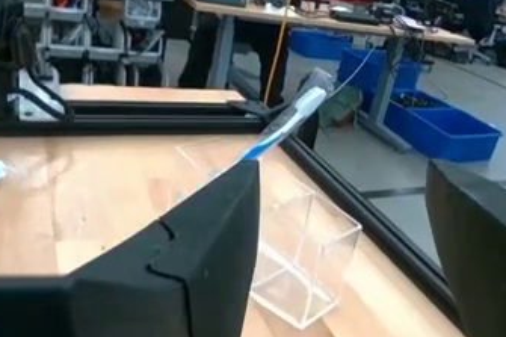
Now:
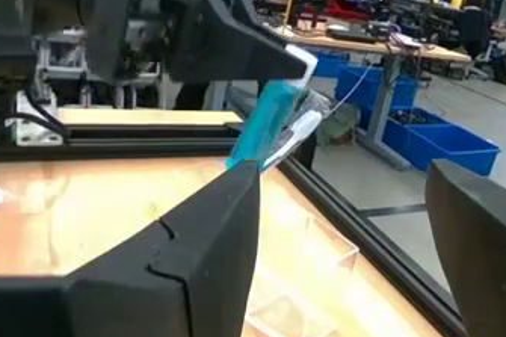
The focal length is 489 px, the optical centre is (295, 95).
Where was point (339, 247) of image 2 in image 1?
[341, 224]
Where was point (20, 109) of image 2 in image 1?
[22, 85]
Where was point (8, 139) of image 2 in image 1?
[10, 114]
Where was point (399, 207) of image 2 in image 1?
[399, 190]
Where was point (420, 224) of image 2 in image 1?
[420, 208]
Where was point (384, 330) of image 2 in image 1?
[385, 306]
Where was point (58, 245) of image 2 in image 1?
[61, 219]
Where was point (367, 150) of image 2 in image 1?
[369, 132]
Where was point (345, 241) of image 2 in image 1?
[347, 218]
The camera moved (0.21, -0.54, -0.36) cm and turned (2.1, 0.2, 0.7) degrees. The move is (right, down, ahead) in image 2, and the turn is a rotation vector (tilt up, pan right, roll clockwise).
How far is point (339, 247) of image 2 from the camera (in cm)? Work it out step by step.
Match in image 1: (341, 224)
Lens distortion: small
Corrected for the turn = (341, 224) rotated by (-2.1, -0.2, -0.7) degrees = (341, 243)
Parallax in y = 243 - 247 = -4 px, too small to triangulate
Estimated depth ≈ 53.6 cm
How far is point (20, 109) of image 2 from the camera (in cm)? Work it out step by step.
Match in image 1: (22, 85)
Lens distortion: small
Corrected for the turn = (22, 85) rotated by (-2.1, -0.2, -0.7) degrees = (20, 106)
Parallax in y = 106 - 109 = -3 px, too small to triangulate
Estimated depth ≈ 59.9 cm
